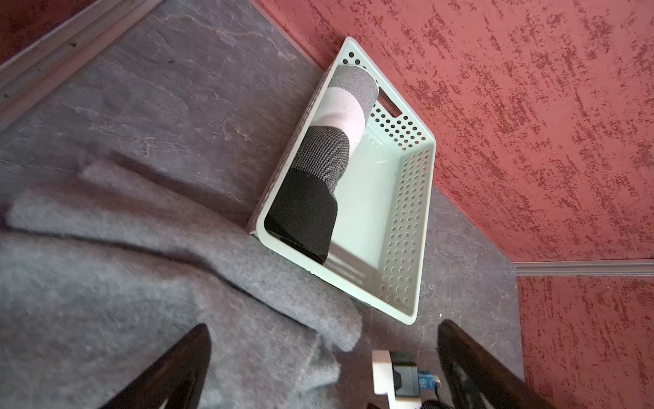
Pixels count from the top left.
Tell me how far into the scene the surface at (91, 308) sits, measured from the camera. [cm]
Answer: The distance from the camera to the surface at (91, 308) is 18.0 cm.
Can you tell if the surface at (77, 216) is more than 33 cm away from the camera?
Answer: No.
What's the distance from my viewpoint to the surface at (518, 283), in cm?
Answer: The estimated depth of the surface at (518, 283) from the camera is 83.4 cm.
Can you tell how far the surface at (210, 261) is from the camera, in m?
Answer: The camera is separated from the surface at (210, 261) by 0.213 m.
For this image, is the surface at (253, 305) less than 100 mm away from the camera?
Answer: No.
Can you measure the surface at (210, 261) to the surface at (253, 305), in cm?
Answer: The actual distance between the surface at (210, 261) and the surface at (253, 305) is close to 5.9 cm.
